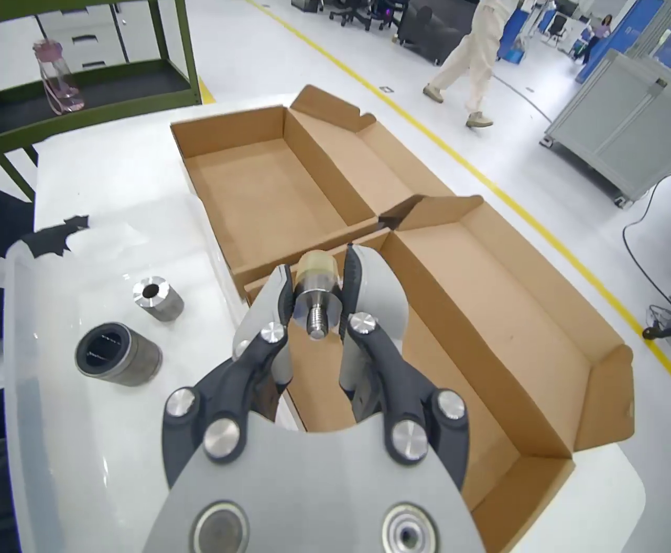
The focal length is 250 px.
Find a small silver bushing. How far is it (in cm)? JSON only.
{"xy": [157, 299], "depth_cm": 27.2}
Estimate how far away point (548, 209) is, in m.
1.560
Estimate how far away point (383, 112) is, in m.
1.900
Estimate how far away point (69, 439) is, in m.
0.233
